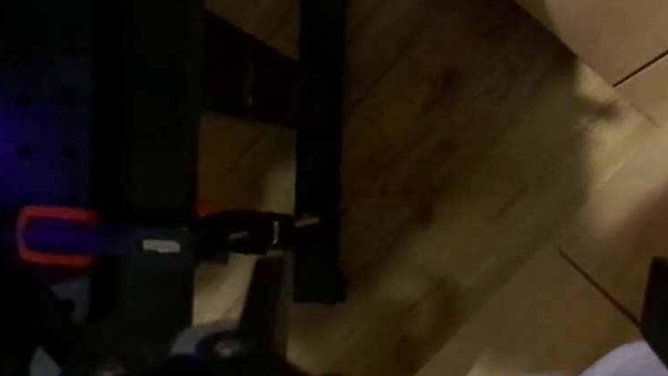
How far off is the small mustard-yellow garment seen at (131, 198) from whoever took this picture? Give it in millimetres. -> Not visible.
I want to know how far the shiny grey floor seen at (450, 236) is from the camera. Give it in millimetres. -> Not in frame.
